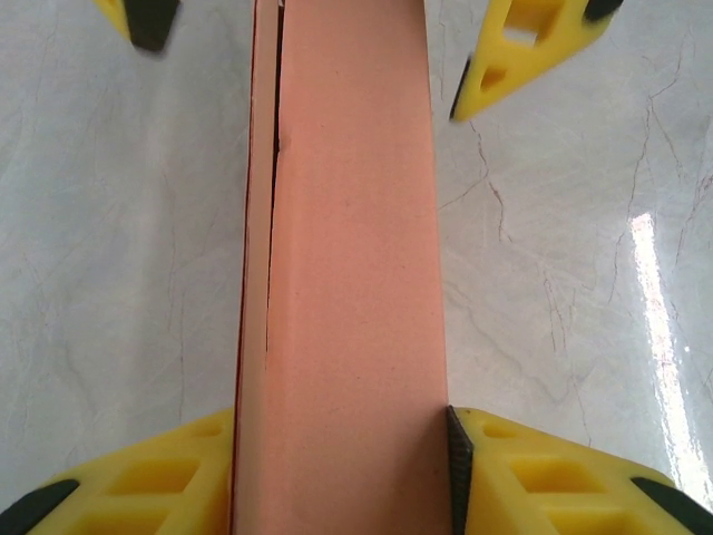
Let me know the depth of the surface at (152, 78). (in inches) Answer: Its depth is about 10.3 inches.
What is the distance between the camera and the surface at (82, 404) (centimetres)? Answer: Depth: 20.9 centimetres.
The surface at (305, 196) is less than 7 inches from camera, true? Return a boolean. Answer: True
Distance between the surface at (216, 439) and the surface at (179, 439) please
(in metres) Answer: It's about 0.006 metres.
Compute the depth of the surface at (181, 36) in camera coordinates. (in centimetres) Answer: The depth is 26.7 centimetres.
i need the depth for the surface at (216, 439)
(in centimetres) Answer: Depth: 7.5 centimetres.
